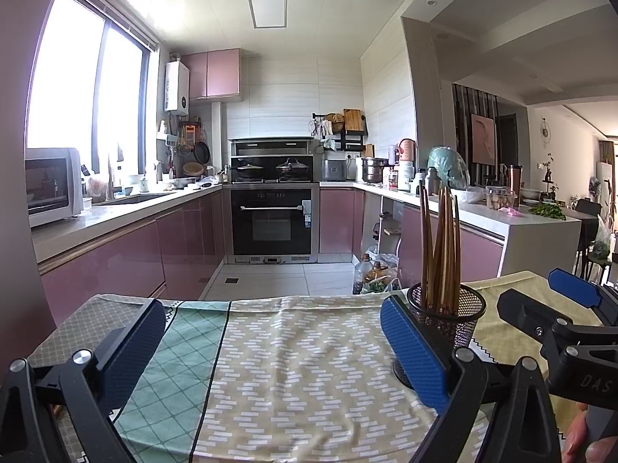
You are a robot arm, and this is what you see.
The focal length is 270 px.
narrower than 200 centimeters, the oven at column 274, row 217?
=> Yep.
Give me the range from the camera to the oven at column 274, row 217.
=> 100.5 inches.
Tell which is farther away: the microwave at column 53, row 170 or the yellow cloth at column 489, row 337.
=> The microwave.
